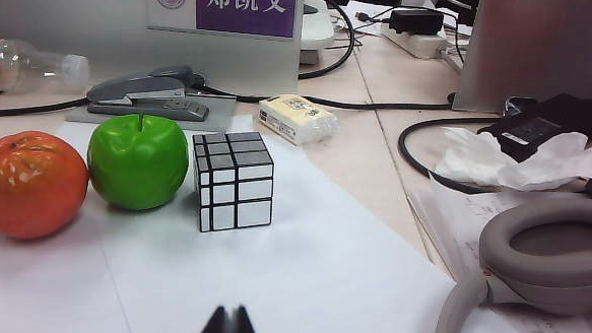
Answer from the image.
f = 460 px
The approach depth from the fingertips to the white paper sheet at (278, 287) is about 0.15 m.
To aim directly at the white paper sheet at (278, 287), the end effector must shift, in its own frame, down.
